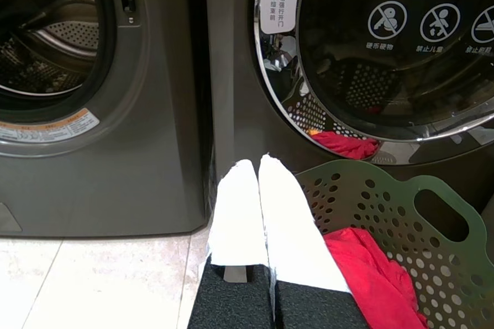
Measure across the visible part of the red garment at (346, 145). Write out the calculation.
Physical size: about 11.2 cm
Opposite edges: (316, 140), (375, 151)
Size in the image = sqrt((375 - 316)^2 + (151 - 140)^2) = 60 px
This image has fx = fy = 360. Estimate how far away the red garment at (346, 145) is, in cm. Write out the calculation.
Depth = focal length * physical size / size in the image = 360 * 11.2 / 60 = 67.2 cm
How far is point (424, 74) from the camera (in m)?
0.580
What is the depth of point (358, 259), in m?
0.668
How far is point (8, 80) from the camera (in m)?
0.821
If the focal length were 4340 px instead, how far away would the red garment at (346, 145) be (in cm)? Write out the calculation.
Depth = focal length * physical size / size in the image = 4340 * 11.2 / 60 = 810.1 cm
